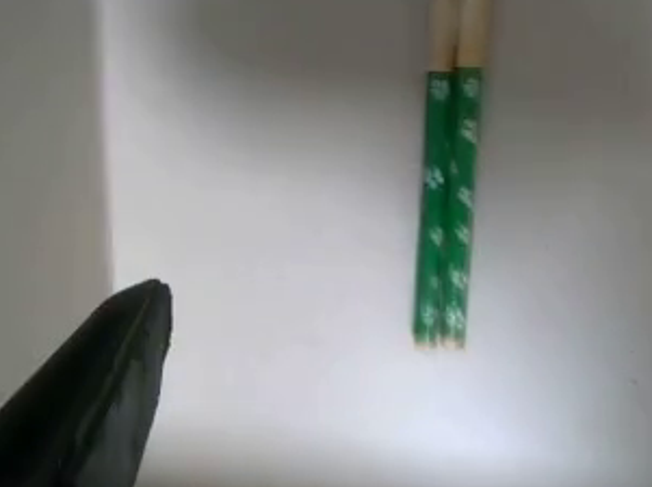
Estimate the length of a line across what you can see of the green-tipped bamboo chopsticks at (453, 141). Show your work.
Physical size ~ 1.5 cm
Edge pixels: (425, 139), (477, 143)
Size in pixels = sqrt((477 - 425)**2 + (143 - 139)**2) = 52 px
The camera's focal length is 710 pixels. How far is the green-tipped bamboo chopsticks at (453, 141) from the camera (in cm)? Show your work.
Distance from the camera = focal length * physical size / size in pixels = 710 * 1.5 / 52 = 20.5 cm
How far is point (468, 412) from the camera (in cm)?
22.3
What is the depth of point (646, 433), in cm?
21.7
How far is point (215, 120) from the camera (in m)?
0.208
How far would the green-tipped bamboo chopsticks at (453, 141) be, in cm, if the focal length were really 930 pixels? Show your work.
Distance from the camera = focal length * physical size / size in pixels = 930 * 1.5 / 52 = 26.8 cm
